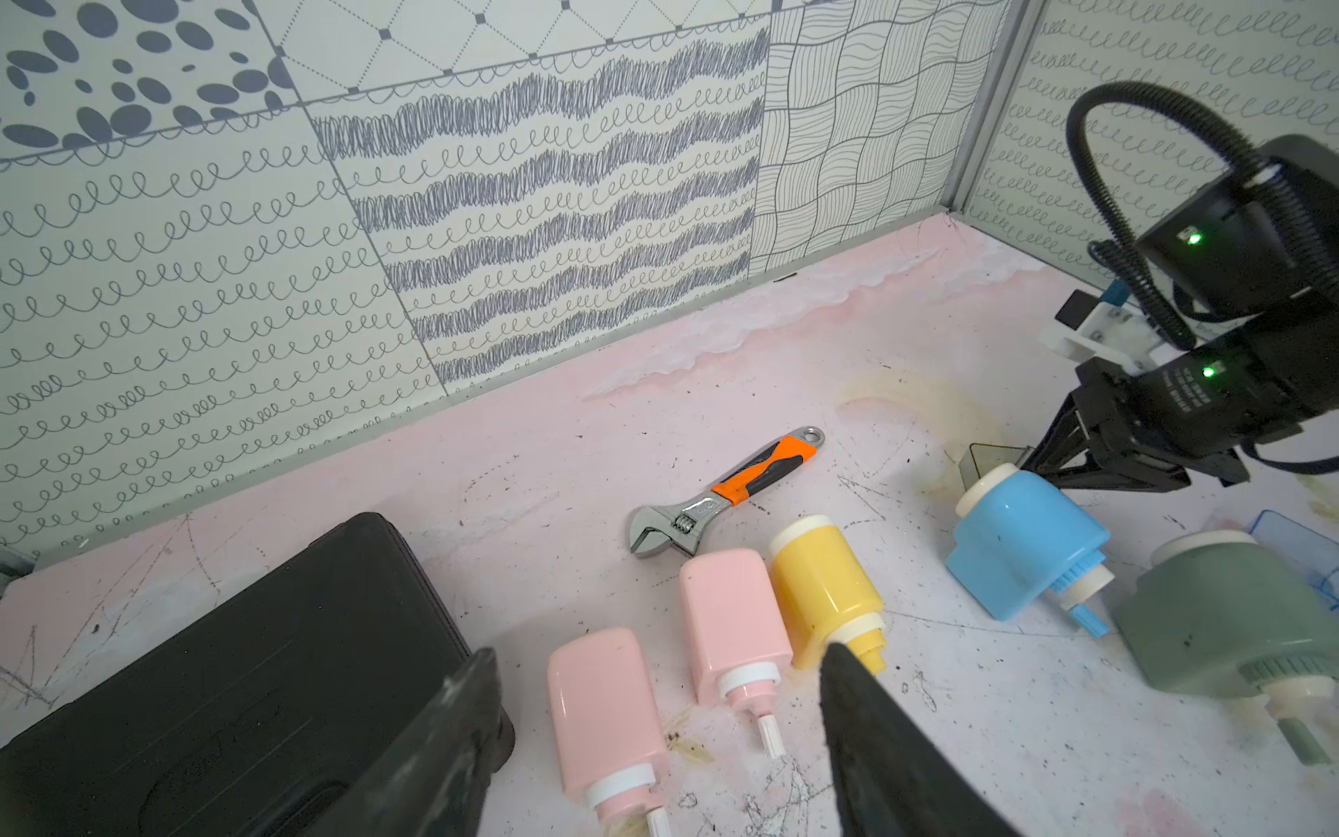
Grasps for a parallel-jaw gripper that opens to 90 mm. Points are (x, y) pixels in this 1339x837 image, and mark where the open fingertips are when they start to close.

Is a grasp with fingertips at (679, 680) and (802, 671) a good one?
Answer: Yes

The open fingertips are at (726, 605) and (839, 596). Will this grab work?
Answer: No

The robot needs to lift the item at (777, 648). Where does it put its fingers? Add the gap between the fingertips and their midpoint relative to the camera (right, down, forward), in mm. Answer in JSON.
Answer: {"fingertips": [[674, 654], [791, 630]], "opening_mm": 73, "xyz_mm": [44, 135, 286]}

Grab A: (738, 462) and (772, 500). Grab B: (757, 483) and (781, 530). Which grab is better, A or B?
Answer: A

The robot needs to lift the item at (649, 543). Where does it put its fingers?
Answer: [[720, 474], [751, 514]]

